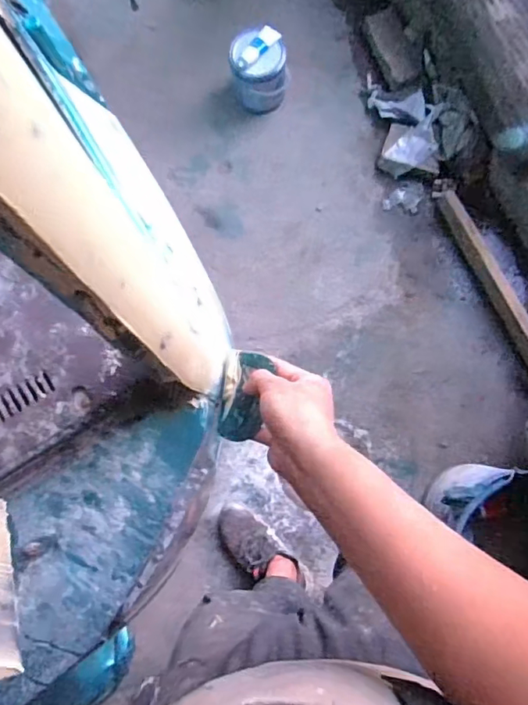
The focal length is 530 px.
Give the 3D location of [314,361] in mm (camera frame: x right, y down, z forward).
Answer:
(143, 25, 1492)

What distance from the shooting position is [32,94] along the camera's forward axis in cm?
22.4

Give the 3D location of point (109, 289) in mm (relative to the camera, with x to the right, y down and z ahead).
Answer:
(-84, -34, 287)

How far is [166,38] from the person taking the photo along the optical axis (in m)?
1.69

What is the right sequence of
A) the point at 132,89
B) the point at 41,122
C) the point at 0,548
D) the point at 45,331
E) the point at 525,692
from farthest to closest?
1. the point at 132,89
2. the point at 45,331
3. the point at 525,692
4. the point at 41,122
5. the point at 0,548

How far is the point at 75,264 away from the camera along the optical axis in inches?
10.07

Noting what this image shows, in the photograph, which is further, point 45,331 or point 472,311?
point 472,311

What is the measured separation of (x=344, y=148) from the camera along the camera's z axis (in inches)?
62.32

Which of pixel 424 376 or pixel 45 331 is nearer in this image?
pixel 45 331

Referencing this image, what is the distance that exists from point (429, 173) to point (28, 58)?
1221mm

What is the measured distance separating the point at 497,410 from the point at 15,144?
4.901ft

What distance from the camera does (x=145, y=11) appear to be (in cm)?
166.0

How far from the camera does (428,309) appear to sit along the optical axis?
1.50m

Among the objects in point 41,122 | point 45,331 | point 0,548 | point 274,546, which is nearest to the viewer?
point 0,548

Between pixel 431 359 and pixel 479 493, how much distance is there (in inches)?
20.12

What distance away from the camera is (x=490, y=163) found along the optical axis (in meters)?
1.42

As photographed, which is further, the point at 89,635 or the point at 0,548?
the point at 89,635

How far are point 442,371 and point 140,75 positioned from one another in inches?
53.84

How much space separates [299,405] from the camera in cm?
46.2

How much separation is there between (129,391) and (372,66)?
152.1 centimetres

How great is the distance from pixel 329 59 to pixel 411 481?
129.0 cm

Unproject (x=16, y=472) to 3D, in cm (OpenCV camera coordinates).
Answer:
(-21.5, 10.4, 45.6)

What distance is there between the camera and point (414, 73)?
4.955 ft
